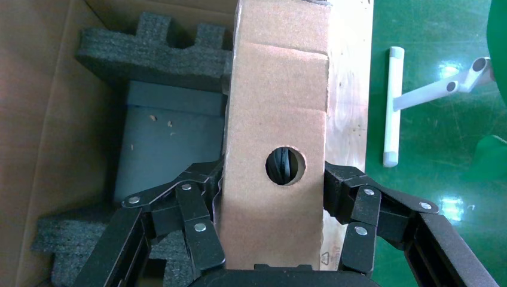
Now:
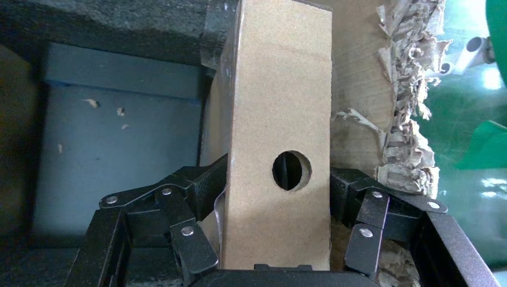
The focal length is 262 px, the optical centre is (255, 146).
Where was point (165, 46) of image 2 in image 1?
[200, 82]
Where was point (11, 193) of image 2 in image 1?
[103, 174]
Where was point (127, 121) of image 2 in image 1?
[174, 130]
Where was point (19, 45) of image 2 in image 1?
[113, 82]
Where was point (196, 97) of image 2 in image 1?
[219, 114]
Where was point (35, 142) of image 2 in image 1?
[117, 142]
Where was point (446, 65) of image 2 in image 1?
[452, 83]
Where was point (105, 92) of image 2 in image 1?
[161, 111]
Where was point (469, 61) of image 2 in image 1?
[475, 80]
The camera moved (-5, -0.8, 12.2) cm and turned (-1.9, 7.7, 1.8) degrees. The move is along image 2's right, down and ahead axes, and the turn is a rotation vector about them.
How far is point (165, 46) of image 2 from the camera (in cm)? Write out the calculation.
In image 1: (200, 82)
Lens distortion: small
With the camera's turn undone = (200, 82) rotated by (1.9, -7.7, -1.8) degrees = (159, 72)
Shift in y = 72 - 46 = 26 px
Pixels from centre = 72 - 146 = -74 px
Depth = (focal length · move down - pixels from centre · move ahead) / shift = (262 · (-0.8) - (-74) · 12.2) / 26 = (-209.6 - (-902.8)) / 26 = 693.2 / 26 = 26.7 cm
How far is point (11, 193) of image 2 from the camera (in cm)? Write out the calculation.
In image 1: (103, 174)
Lens distortion: small
With the camera's turn undone = (103, 174) rotated by (1.9, -7.7, -1.8) degrees = (53, 173)
Shift in x = 53 - 11 = 42 px
Pixels from centre = 53 - 255 = -202 px
Depth = (focal length · move right - pixels from centre · move ahead) / shift = (262 · (-5) - (-202) · 12.2) / 42 = (-1310 - (-2464.4)) / 42 = 1154.4 / 42 = 27.5 cm
